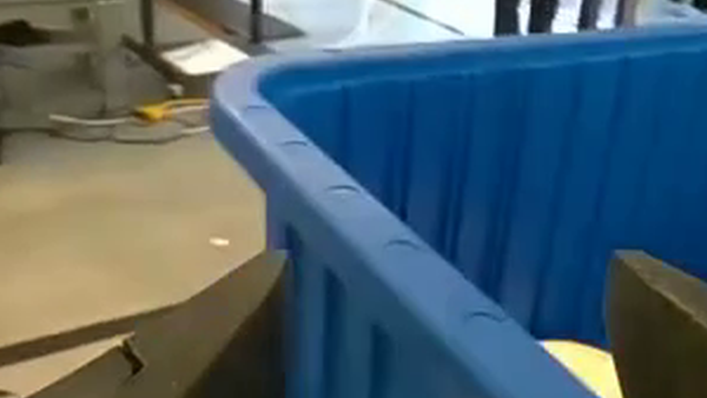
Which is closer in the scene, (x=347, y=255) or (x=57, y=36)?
(x=347, y=255)

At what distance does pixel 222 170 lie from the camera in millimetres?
2659

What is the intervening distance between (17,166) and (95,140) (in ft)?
1.02

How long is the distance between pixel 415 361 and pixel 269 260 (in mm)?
75

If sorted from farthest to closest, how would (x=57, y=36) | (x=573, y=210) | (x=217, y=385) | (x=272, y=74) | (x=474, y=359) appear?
(x=57, y=36) → (x=573, y=210) → (x=272, y=74) → (x=474, y=359) → (x=217, y=385)

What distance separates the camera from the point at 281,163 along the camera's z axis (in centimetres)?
22.7

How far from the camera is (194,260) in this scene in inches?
84.20

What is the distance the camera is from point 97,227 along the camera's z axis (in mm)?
2257

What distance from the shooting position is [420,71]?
13.08 inches

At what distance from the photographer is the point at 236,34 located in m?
3.75

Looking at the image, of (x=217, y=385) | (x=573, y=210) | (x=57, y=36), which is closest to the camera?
(x=217, y=385)

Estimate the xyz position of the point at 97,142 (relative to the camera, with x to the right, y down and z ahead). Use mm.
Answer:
(-931, -208, 2787)

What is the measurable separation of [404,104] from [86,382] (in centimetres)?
27.4

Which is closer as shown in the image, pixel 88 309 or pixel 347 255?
pixel 347 255

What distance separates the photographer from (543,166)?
0.39 metres

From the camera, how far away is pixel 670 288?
91 mm

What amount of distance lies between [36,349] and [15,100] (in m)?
1.47

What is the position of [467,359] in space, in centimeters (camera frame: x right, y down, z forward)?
(2.3, 3.2, 15.4)

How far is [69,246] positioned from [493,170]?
6.501 ft

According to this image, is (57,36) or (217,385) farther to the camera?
(57,36)

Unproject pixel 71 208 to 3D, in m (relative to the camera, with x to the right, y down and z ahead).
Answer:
(-0.859, 0.027, 2.345)

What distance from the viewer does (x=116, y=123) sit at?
2946 mm

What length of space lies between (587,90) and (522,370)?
0.26 m
